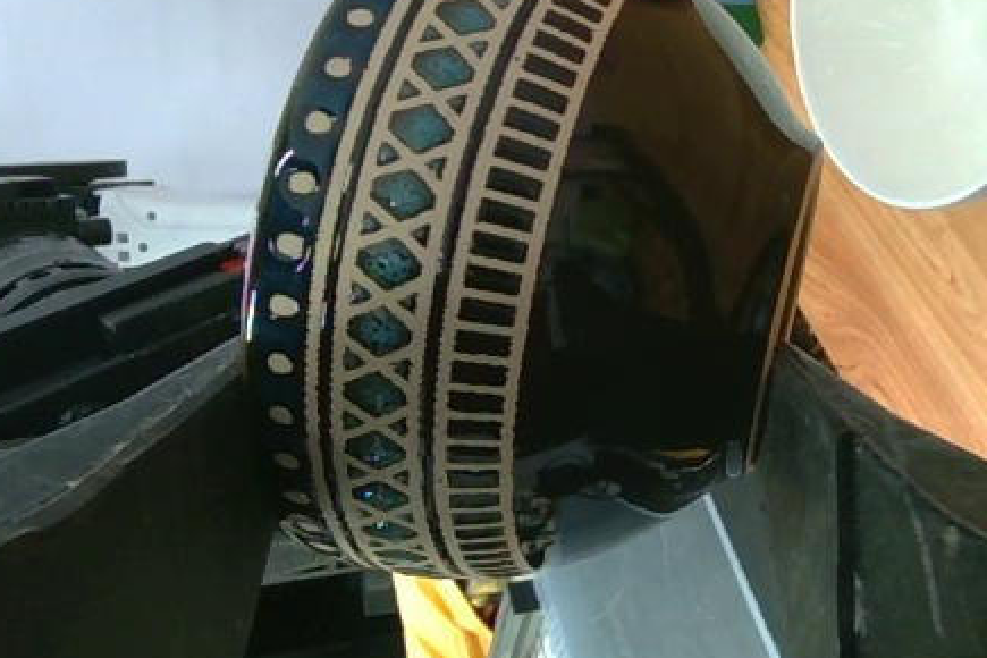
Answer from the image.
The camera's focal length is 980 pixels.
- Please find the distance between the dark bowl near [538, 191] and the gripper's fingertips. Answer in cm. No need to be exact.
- Around 4 centimetres
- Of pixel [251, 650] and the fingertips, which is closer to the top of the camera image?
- The fingertips
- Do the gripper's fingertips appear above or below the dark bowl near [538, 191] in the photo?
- Below
